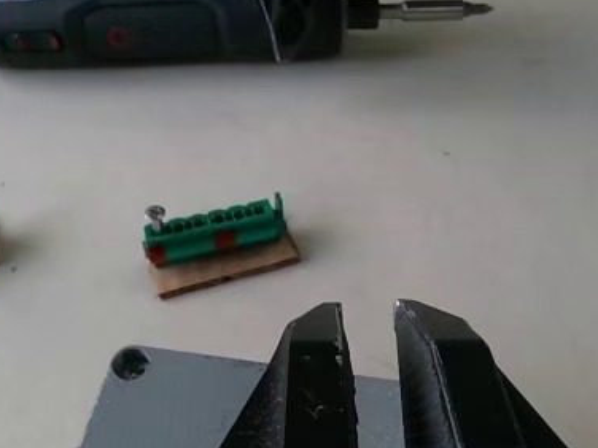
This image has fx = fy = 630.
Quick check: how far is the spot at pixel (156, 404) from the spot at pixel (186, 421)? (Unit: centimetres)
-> 0.8 cm.
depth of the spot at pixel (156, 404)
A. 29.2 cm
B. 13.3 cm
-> B
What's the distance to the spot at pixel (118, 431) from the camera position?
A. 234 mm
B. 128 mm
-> B
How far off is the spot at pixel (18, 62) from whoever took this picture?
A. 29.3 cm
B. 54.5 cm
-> A
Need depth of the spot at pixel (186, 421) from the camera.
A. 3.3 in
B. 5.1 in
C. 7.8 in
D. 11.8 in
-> B
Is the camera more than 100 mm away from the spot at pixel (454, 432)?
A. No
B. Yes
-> A
